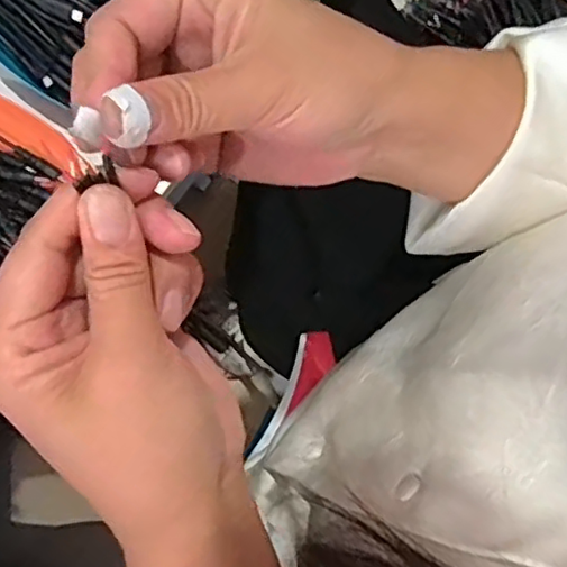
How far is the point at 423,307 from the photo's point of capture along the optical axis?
358 mm

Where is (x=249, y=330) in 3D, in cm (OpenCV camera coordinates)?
(-3.9, 5.0, 78.0)

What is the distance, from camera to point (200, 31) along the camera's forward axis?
0.237 m

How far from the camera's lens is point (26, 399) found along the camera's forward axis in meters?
0.215

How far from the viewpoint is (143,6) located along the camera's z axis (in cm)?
22.3

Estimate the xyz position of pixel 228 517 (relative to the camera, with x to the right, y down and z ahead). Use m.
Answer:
(-0.019, 0.078, 0.243)

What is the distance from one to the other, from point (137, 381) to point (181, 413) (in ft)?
0.060

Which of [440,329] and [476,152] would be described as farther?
[440,329]

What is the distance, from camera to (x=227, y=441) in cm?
24.7

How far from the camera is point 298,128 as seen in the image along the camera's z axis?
0.779ft

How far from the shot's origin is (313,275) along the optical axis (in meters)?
0.633

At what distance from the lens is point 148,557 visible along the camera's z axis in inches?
9.11

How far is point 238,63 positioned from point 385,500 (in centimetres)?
17.6

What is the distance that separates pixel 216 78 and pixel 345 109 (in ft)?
0.152

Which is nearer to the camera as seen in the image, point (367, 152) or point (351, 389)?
point (367, 152)

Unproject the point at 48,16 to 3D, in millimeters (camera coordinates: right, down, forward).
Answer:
(-141, -160, 401)

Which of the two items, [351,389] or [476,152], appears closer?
[476,152]

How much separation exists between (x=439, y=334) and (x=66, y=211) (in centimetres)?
18.5

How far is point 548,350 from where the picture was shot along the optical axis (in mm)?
273

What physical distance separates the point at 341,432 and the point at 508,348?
9.2 cm

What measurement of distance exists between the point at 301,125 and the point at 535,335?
0.124 meters
